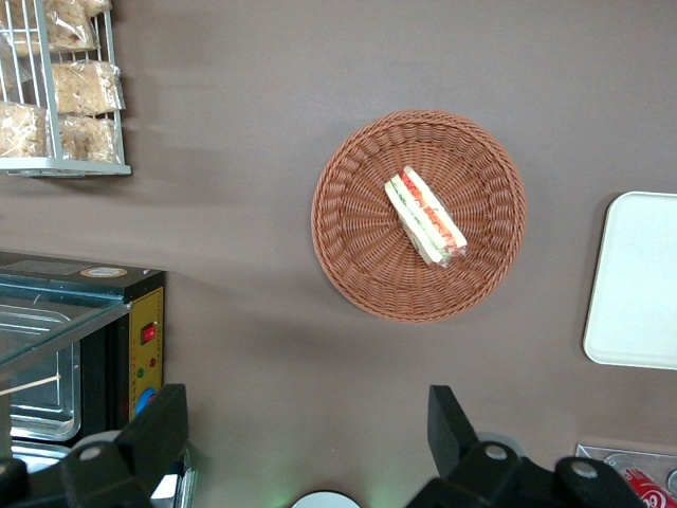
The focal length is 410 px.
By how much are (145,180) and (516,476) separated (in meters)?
0.663

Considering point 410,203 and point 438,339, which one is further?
point 438,339

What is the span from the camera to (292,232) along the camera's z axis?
635mm

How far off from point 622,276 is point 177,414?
67.6cm

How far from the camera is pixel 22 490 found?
0.097 m

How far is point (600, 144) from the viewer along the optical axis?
0.586 m

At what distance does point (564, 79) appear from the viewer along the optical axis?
57.3 centimetres

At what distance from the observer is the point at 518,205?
1.809 feet

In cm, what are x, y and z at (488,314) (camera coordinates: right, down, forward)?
(23.0, 8.6, 64.1)

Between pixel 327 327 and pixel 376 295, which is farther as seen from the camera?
pixel 327 327

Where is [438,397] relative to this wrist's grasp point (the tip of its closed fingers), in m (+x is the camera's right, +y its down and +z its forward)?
(0.044, -0.007, -0.028)

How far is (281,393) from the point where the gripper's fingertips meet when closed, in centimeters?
55.6

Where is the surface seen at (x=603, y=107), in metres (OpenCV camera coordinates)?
(0.371, -0.215, 0.577)

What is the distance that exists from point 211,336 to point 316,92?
417mm

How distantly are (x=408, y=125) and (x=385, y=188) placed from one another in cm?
9.0

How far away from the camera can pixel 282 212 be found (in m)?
0.631

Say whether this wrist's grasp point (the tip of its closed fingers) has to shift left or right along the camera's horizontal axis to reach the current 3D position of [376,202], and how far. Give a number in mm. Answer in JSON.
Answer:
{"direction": "right", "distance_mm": 63}

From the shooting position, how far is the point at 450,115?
1.756ft

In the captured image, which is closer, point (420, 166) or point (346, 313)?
point (420, 166)

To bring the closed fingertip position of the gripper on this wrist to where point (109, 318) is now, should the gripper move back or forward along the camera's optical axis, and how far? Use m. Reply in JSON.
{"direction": "forward", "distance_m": 0.347}

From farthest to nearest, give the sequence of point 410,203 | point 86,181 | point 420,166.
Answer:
point 86,181 > point 420,166 > point 410,203

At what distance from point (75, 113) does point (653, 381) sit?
3.160 ft

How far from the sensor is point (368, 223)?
612 millimetres

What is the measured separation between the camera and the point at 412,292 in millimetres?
620

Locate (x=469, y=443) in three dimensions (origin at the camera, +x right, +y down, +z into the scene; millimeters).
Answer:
(35, 51, 113)

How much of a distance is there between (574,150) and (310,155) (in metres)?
0.384

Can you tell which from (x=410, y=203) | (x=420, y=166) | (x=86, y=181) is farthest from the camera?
(x=86, y=181)
